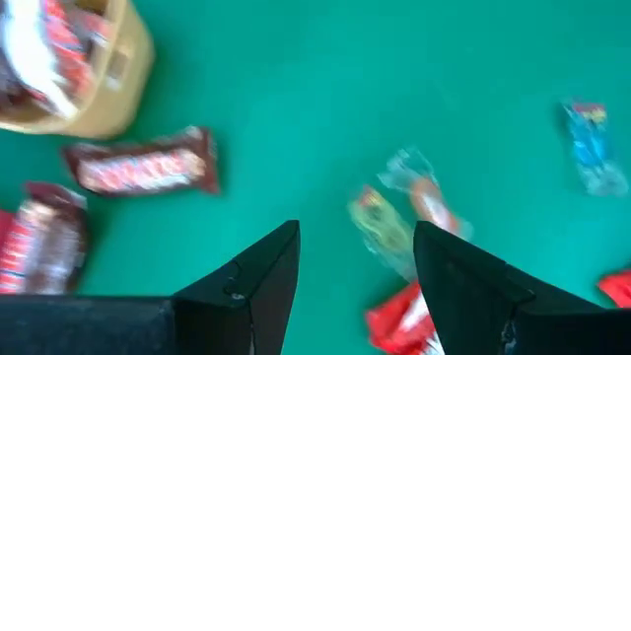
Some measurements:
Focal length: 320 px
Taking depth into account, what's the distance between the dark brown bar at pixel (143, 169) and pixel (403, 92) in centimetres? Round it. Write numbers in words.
Eighteen centimetres.
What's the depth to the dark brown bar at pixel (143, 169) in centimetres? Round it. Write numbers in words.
Twenty centimetres.
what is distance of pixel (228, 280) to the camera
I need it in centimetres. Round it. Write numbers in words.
Seven centimetres.
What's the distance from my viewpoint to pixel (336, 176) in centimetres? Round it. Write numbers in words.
Twenty-three centimetres.
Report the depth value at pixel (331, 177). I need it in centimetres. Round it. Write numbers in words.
Twenty-three centimetres.
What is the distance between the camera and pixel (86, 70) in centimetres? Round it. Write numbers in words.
Nineteen centimetres.
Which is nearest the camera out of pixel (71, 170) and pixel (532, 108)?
Pixel (71, 170).
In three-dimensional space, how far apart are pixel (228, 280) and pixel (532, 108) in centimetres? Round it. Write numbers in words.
Twenty-six centimetres.
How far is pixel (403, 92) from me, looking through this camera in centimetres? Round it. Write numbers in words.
Twenty-three centimetres.
